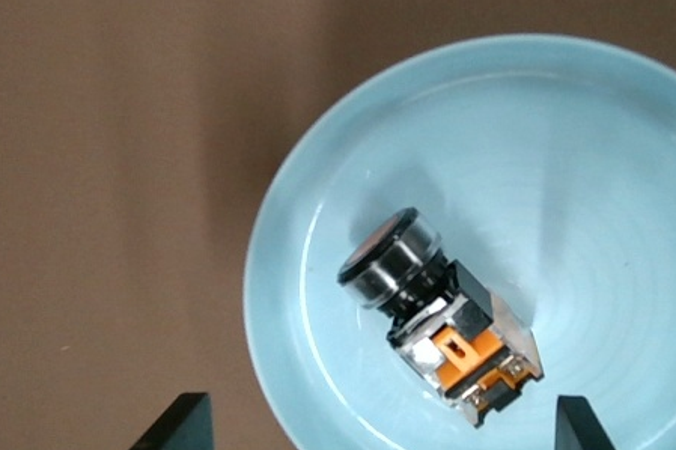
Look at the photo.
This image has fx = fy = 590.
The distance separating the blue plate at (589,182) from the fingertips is 0.10 m.
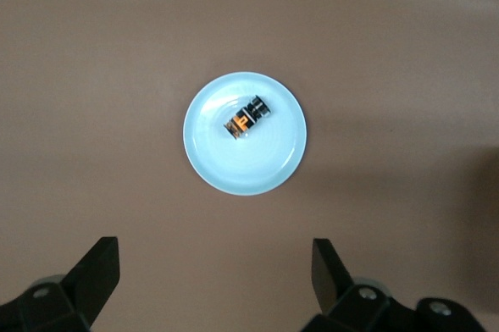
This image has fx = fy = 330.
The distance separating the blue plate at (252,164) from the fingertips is 0.35 m.
